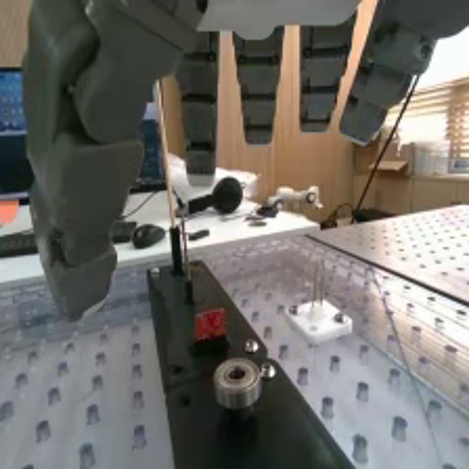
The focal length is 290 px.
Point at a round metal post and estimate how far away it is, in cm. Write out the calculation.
Pixel: (237, 384)
Edges: (214, 384), (260, 384)
Span in pixels = 260 - 214 = 46 px
Actual span: about 2.2 cm
Distance = focal length * actual span / span in pixels = 290 * 2.2 / 46 = 13.9 cm
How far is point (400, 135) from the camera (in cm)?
301.3
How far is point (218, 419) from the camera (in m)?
0.14
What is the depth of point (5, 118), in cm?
88.8
